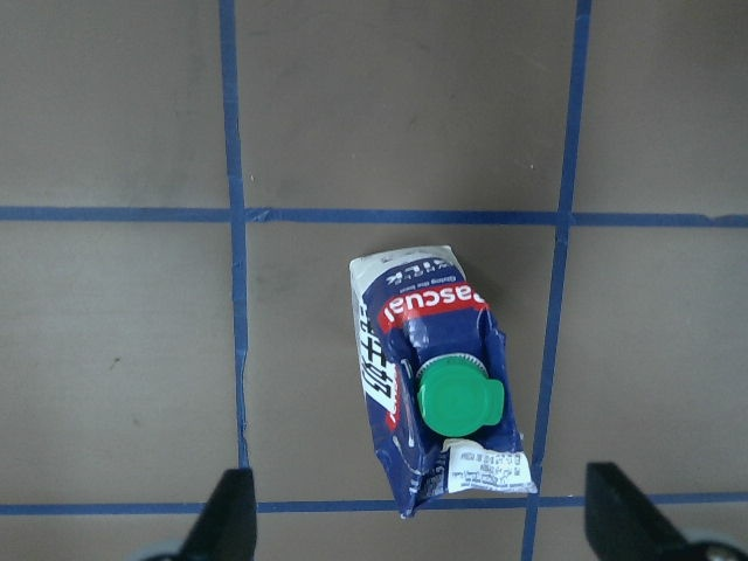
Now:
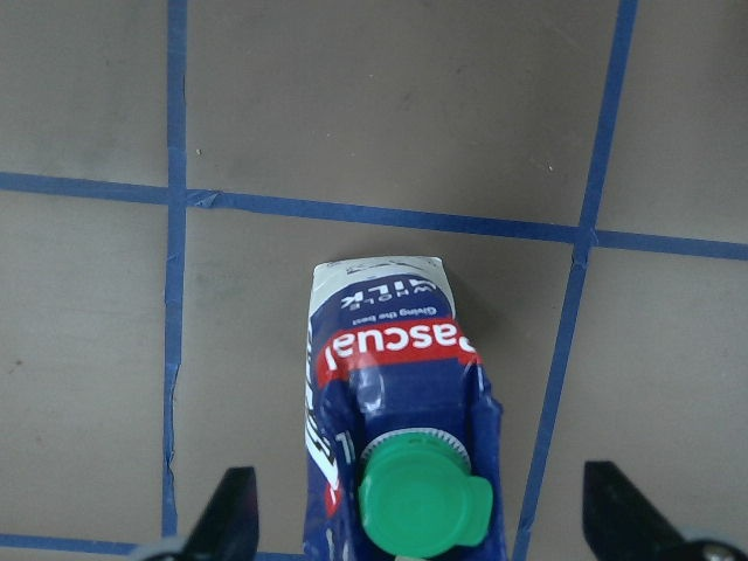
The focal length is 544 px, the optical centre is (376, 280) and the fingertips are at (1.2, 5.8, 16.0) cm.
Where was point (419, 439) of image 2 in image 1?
[453, 360]
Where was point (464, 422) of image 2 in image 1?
[481, 347]
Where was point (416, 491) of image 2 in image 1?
[455, 391]
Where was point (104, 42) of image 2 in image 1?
[173, 98]
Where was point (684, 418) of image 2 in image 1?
[659, 361]
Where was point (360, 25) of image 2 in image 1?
[372, 68]
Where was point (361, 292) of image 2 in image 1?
[400, 272]
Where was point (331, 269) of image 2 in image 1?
[366, 261]
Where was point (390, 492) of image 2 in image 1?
[438, 394]
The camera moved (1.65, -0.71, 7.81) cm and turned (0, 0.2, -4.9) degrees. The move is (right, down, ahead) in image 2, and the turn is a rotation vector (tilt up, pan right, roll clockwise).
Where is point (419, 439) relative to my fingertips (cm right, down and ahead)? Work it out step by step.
Match in image 1: (453, 360)
Lens distortion: small
Without the rotation = (453, 360) rotated by (0, -0.2, 4.9) degrees = (444, 366)
Disparity in y = 366 - 439 = -73 px
Pixels from centre = 366 - 280 = 86 px
Depth = (focal length × move down - pixels from centre × move ahead) / disparity = (544 × (-0.71) - 86 × 7.81) / (-73) = (-386.24 - 671.66) / (-73) = -1057.9 / (-73) = 14.5 cm
Right of the camera = (x - centre x) × depth / focal length = (419 - 376) × 14.5 / 544 = 1.1 cm
Down from the camera = (y - centre y) × depth / focal length = (439 - 280) × 14.5 / 544 = 4.2 cm
Offset = (right, down, depth) - fingertips = (1.1, 4.2, 14.5) - (1.2, 5.8, 16.0) = (-0.1, -1.6, -1.5) cm
Between the fingers? maybe
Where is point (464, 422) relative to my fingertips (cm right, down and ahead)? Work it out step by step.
Match in image 1: (481, 347)
Lens distortion: small
Without the rotation = (481, 347) rotated by (0, -0.2, 4.9) degrees = (473, 356)
Disparity in y = 356 - 422 = -66 px
Pixels from centre = 356 - 280 = 76 px
Depth = (focal length × move down - pixels from centre × move ahead) / disparity = (544 × (-0.71) - 76 × 7.81) / (-66) = (-386.24 - 593.56) / (-66) = -979.8 / (-66) = 14.8 cm
Right of the camera = (x - centre x) × depth / focal length = (464 - 376) × 14.8 / 544 = 2.4 cm
Down from the camera = (y - centre y) × depth / focal length = (422 - 280) × 14.8 / 544 = 3.9 cm
Offset = (right, down, depth) - fingertips = (2.4, 3.9, 14.8) - (1.2, 5.8, 16.0) = (1.2, -1.9, -1.2) cm
Between the fingers? no
